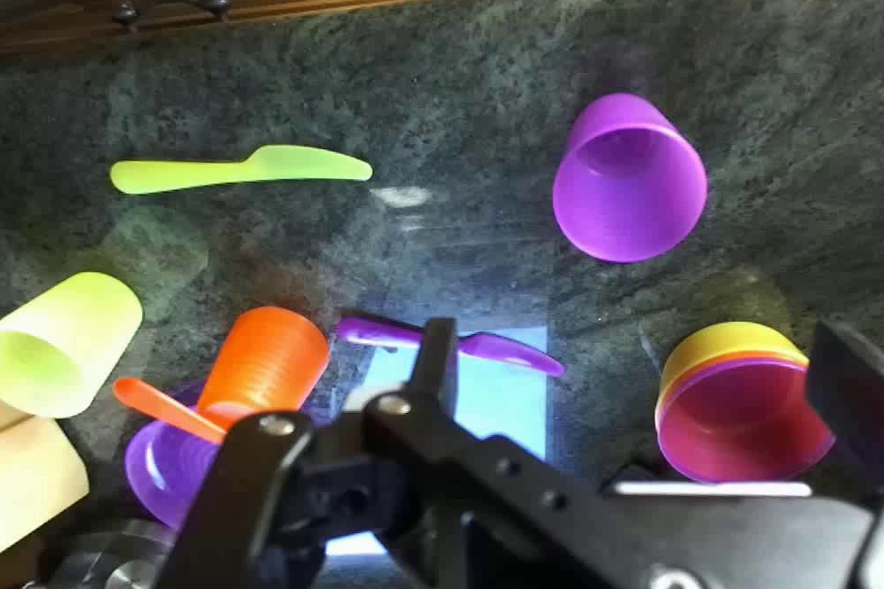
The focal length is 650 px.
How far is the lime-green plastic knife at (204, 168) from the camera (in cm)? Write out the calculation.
True size: about 16.9 cm
Opposite edges: (110, 175), (359, 159)
Apparent size = sqrt((359 - 110)^2 + (175 - 159)^2) = 250 px
Depth = focal length * true size / apparent size = 650 * 16.9 / 250 = 43.9 cm
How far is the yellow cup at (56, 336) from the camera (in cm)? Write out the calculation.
True size: about 7.6 cm
Opposite edges: (32, 299), (95, 394)
Apparent size = sqrt((95 - 32)^2 + (394 - 299)^2) = 114 px
Depth = focal length * true size / apparent size = 650 * 7.6 / 114 = 43.3 cm
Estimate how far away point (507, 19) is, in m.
0.37
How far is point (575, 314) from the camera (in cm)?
47.5
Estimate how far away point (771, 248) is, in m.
0.43
